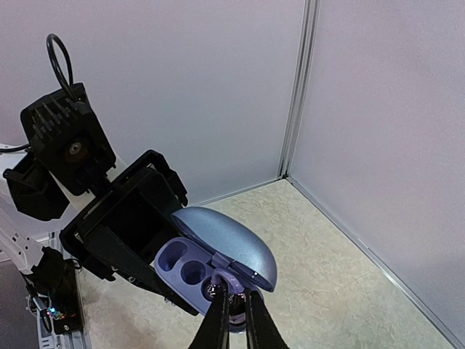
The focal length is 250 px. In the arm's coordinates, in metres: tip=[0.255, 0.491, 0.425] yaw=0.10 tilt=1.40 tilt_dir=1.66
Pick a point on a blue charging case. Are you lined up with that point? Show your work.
Blue charging case: pixel (215, 241)
Spot straight below the gripper: (235, 311)
Offset right in the picture: about -0.009 m
Offset up in the picture: about 0.021 m
Picture right, in the arm's axes = (cos(yaw), sin(yaw)) = (cos(0.10), sin(0.10)) = (0.995, 0.100)
Picture up, in the arm's axes = (-sin(yaw), cos(yaw)) = (-0.100, 0.995)
Move = offset right * picture right + offset up * picture up = -0.009 * (0.995, 0.100) + 0.021 * (-0.100, 0.995) = (-0.011, 0.020) m
Target = tip + move = (0.255, 0.491) + (-0.011, 0.020) = (0.244, 0.511) m
Distance to move = sqrt((-0.011)^2 + 0.020^2) = 0.023 m
Lined up (within 0.02 m)? 0.023 >= 0.02, so no
